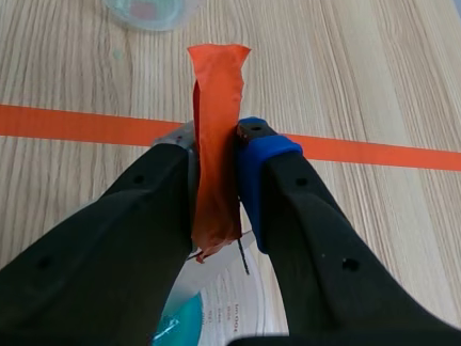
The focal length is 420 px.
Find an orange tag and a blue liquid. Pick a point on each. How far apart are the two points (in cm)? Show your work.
Orange tag: pixel (217, 97), depth ~ 11.2 cm
Blue liquid: pixel (176, 337), depth ~ 21.0 cm
Gap in the image plane ~ 12.0 cm
Depth gap = 21.0 - 11.2 = 9.8 cm
Straight-line distance = sqrt(gap in the image plane**2 + depth gap**2) = sqrt(12.0**2 + 9.8**2) = 15.5 cm
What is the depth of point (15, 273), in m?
0.06
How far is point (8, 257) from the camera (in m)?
0.21
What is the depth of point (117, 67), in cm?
28.8
